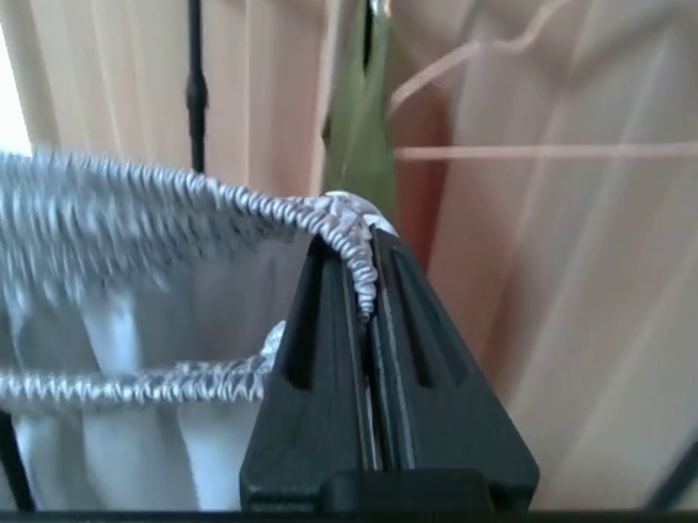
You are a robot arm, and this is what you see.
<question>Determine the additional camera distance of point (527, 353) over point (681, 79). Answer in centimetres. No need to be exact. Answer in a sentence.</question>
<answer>From the camera, point (527, 353) is more distant than point (681, 79) by 24 cm.</answer>
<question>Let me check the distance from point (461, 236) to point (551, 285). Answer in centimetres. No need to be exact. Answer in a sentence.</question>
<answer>Between point (461, 236) and point (551, 285), the distance is 13 cm.</answer>
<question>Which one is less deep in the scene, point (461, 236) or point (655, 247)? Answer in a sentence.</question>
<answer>Of point (655, 247) and point (461, 236), the one nearer the lens is point (655, 247).</answer>
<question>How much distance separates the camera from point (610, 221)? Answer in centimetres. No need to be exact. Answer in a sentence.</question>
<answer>From where the picture was taken, point (610, 221) is about 55 cm away.</answer>
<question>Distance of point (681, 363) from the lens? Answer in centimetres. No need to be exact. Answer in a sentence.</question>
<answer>The depth of point (681, 363) is 59 cm.</answer>
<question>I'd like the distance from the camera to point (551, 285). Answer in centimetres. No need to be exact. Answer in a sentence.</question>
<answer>Relative to the camera, point (551, 285) sits at a depth of 62 cm.</answer>
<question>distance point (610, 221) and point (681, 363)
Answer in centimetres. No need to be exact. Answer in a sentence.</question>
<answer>Going straight from point (610, 221) to point (681, 363) covers 21 cm.</answer>
